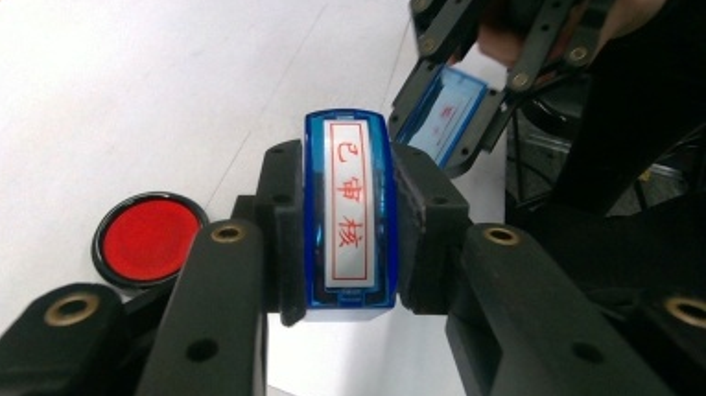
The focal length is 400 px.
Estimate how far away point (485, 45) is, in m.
0.206
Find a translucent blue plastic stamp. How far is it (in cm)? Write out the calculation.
Location: (437, 120)
Endpoints: (420, 100), (465, 126)
Span in pixels = sqrt((465 - 420)^2 + (126 - 100)^2) = 52 px
Actual span ≈ 2.2 cm
Depth = focal length * actual span / span in pixels = 400 * 2.2 / 52 = 16.9 cm
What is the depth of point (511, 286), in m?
0.065
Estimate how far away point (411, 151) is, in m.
0.112
